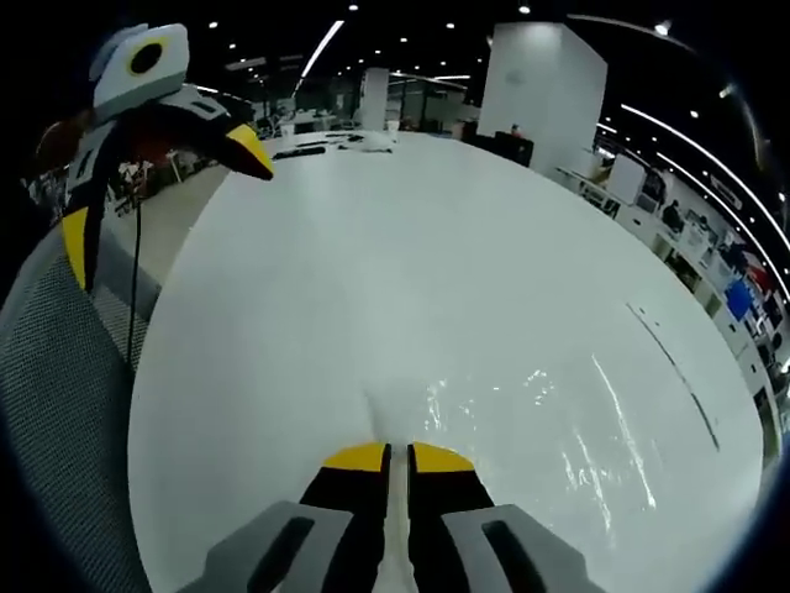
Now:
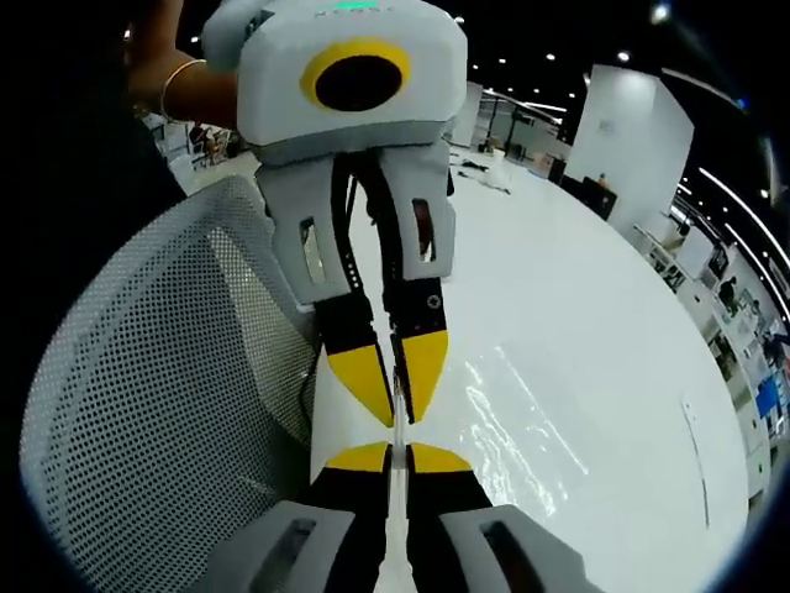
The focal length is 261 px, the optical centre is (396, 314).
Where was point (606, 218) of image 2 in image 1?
[527, 164]
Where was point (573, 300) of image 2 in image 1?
[444, 223]
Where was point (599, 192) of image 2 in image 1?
[514, 142]
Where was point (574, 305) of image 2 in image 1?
[445, 226]
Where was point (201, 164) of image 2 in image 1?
[125, 210]
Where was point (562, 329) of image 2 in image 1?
[418, 250]
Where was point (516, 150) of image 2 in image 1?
[432, 125]
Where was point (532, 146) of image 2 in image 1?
[448, 118]
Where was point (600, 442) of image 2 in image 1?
[486, 373]
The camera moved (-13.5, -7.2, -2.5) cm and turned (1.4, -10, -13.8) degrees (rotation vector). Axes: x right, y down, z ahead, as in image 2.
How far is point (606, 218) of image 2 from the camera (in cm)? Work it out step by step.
Same point in image 1: (527, 164)
Lens distortion: too large to triangulate
Estimated depth: about 169.0 cm
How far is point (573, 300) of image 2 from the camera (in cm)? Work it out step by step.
Same point in image 1: (444, 223)
Lens distortion: too large to triangulate
Estimated depth: about 35.7 cm
